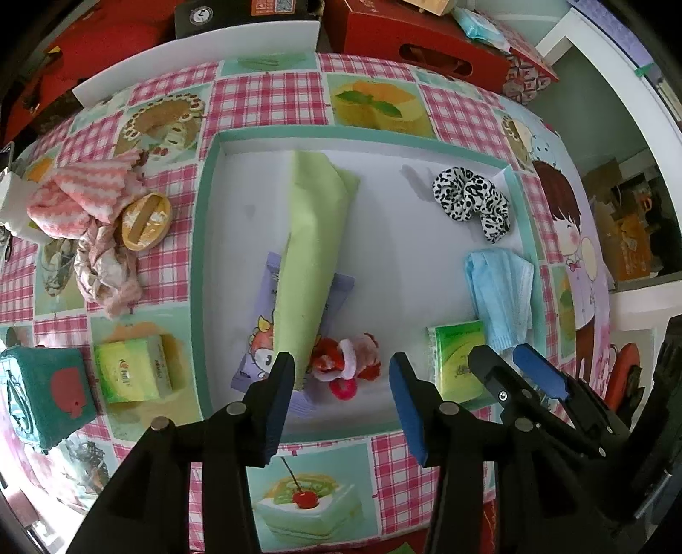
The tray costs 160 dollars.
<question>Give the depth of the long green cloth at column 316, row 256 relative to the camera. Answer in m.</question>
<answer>0.160 meters</answer>
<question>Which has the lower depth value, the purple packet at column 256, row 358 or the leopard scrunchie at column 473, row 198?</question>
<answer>the purple packet</answer>
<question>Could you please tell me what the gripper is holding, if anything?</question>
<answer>It doesn't appear to be holding anything.</answer>
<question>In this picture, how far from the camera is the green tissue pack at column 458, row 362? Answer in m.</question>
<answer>0.177 meters</answer>
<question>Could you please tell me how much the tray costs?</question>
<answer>160 dollars</answer>
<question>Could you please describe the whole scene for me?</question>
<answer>A white tray with a teal rim sits on a table covered by a pink checked cloth printed with desserts and fruit. Several soft items and small packs lie inside the tray, and more fabric items and packs are to its left. Black gripper fingers reach in from the bottom, and boxes can be seen in the background.</answer>
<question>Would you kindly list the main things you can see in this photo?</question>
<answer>There is a tray with a green cloth, a purple packet, scrunchies, a folded light blue item and a green pack, with more small items on the tablecloth around it.</answer>
